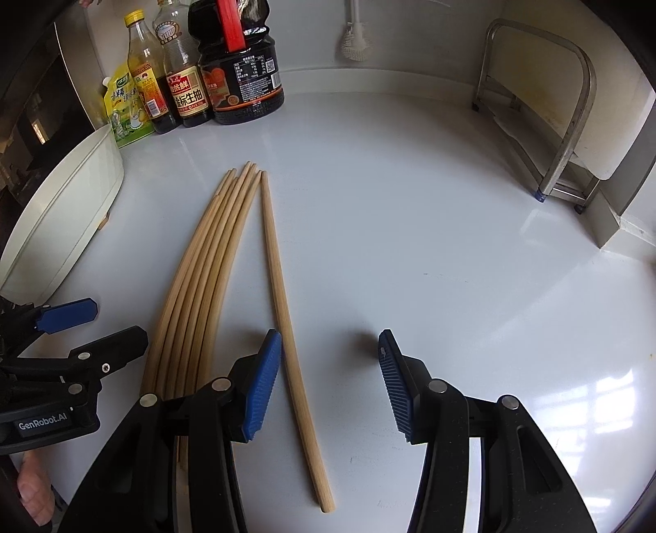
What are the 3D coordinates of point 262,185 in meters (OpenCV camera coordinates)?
(-0.054, -0.076, 0.189)

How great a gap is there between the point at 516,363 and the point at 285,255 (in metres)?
0.16

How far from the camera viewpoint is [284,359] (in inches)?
4.87

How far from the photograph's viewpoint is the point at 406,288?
0.462 feet

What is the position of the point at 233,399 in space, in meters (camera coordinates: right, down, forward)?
(-0.032, 0.040, 0.073)

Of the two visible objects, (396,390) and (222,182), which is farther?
(222,182)

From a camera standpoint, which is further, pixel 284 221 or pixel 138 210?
pixel 138 210

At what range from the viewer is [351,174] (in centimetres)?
19.3

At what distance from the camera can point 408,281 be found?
0.469 feet

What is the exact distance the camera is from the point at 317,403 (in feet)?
0.37

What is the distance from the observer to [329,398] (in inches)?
4.49

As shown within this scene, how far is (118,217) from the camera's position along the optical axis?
201 mm

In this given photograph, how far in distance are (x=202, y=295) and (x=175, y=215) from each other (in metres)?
0.10

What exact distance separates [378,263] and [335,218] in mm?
46

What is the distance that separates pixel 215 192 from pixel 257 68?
0.17 m

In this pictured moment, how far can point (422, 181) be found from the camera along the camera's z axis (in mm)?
186

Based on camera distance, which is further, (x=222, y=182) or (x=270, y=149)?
(x=270, y=149)

